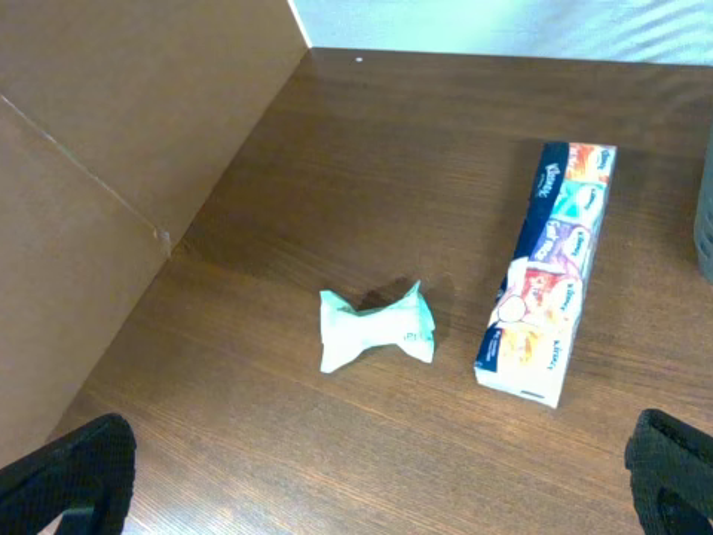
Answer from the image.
For horizontal centring in the photo, must the colourful long box near <522, 361> travel left or right? Answer: left
Would the colourful long box near <522, 361> be too wide for fingers opened to 14 centimetres? (yes/no) Answer: no
